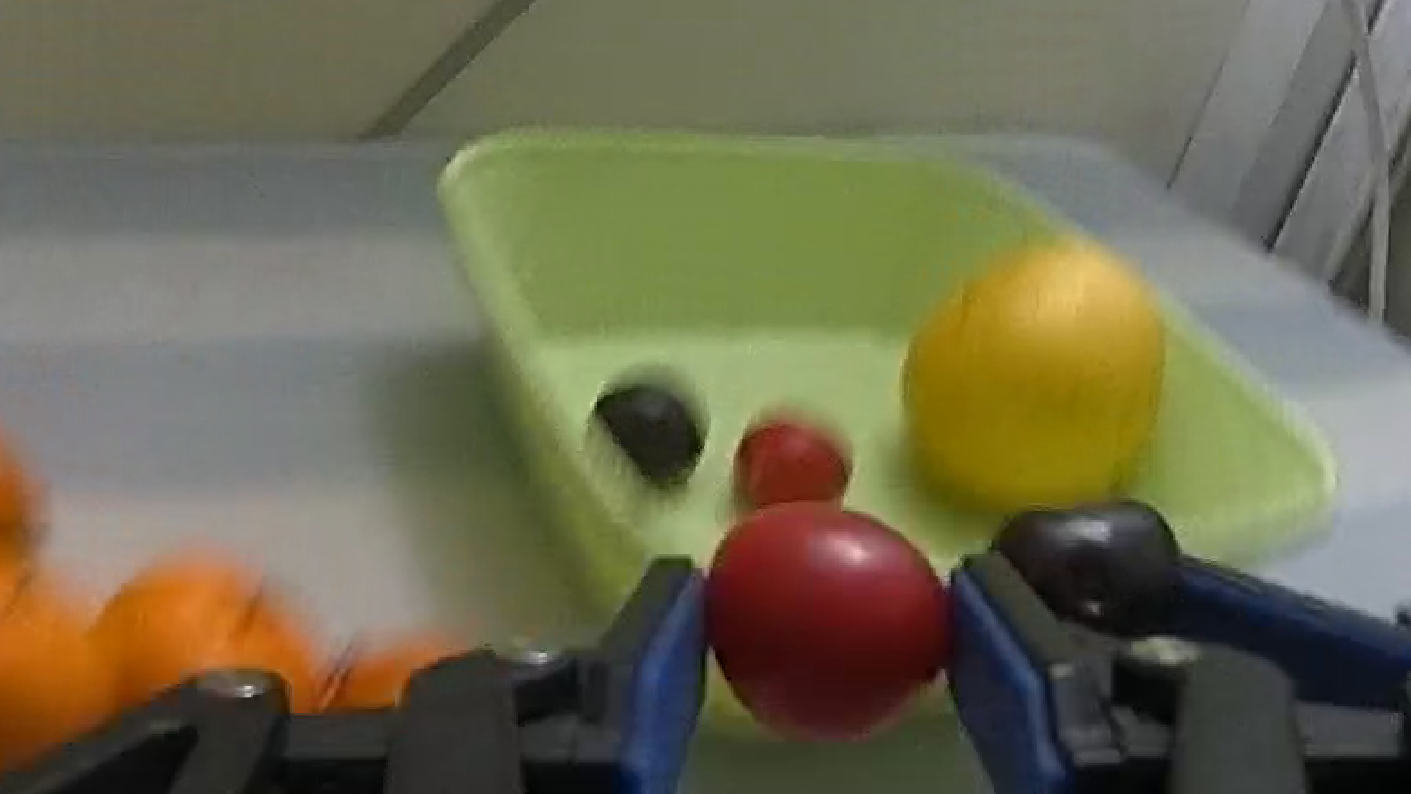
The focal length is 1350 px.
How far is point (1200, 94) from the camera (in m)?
0.673
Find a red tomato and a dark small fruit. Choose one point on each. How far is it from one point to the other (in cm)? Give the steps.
Red tomato: pixel (829, 614), depth ≈ 13.7 cm
Dark small fruit: pixel (648, 419), depth ≈ 28.7 cm
Difference in the image plane ≈ 4.1 cm
Depth difference = 28.7 - 13.7 = 15.0 cm
Straight-line distance = √(difference in the image plane² + depth difference²) = √(4.1² + 15.0²) = 15.6 cm
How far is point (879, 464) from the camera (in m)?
0.338
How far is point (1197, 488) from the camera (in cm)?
30.9
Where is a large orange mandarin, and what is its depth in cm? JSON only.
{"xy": [197, 614], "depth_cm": 18.1}
